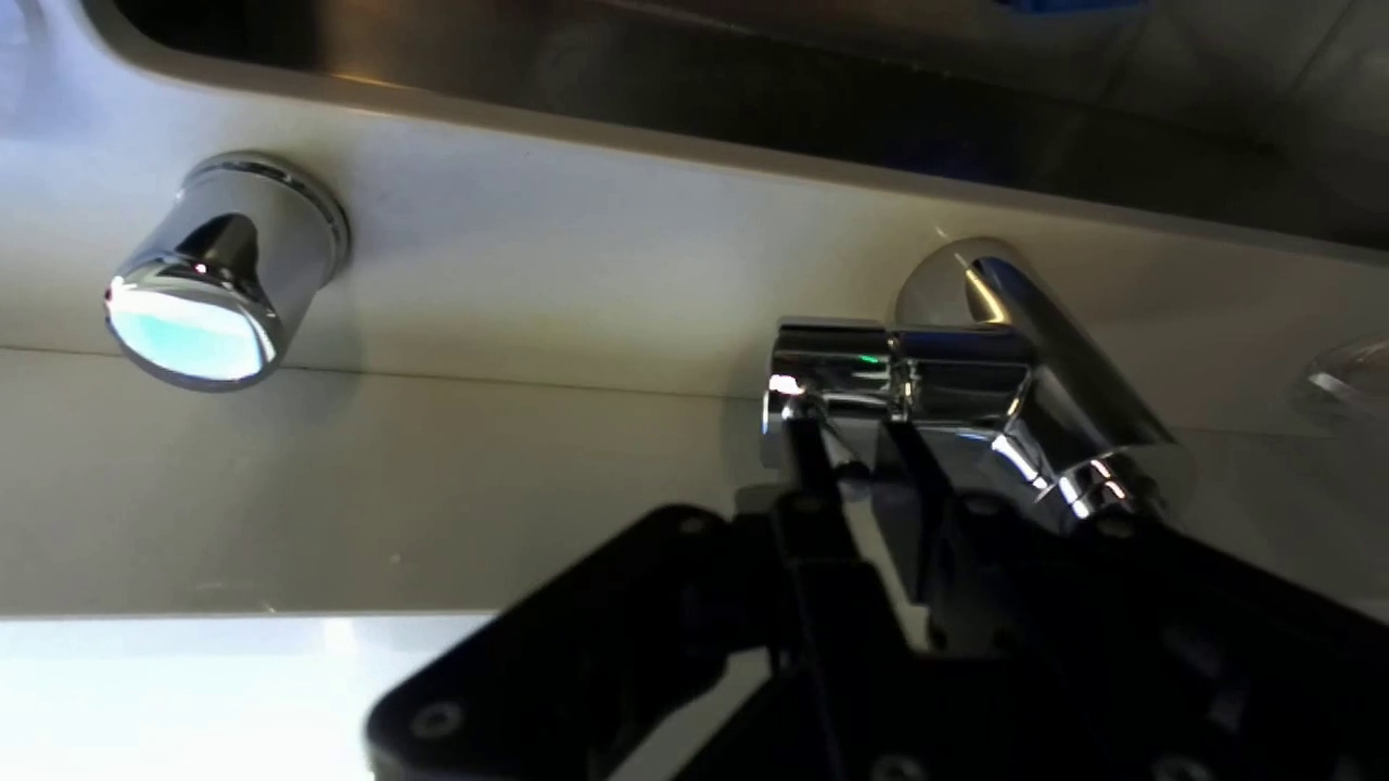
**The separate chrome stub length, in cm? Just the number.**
6.8

